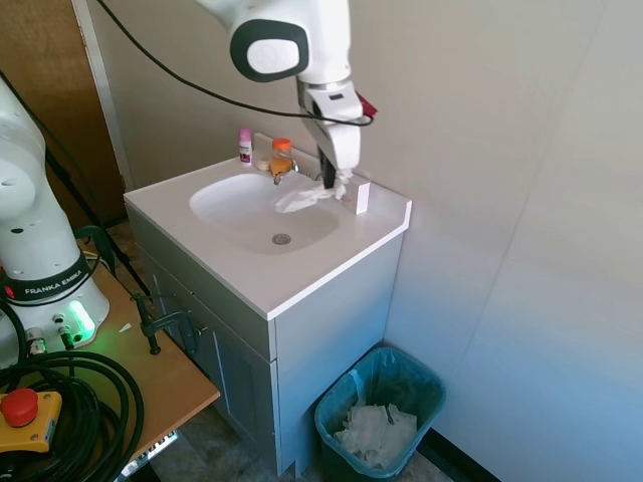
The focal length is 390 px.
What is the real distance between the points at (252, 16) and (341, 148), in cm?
21.5
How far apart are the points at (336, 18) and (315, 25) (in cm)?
2.9
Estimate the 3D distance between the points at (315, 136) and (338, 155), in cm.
10.7
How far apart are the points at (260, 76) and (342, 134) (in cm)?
14.3
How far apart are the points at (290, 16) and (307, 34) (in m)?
0.031
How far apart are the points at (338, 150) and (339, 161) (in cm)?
1.9
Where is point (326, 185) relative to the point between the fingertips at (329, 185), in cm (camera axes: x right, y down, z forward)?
-0.6, 0.2, -1.3
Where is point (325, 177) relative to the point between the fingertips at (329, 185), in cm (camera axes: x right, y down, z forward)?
-0.8, -1.1, -2.7
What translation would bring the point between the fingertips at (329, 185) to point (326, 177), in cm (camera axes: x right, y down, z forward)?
-0.6, -1.1, -3.0
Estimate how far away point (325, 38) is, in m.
0.549
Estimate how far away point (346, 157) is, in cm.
61.9
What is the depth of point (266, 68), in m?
0.552
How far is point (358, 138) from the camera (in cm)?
60.8
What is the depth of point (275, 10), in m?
0.527
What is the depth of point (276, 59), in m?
0.546
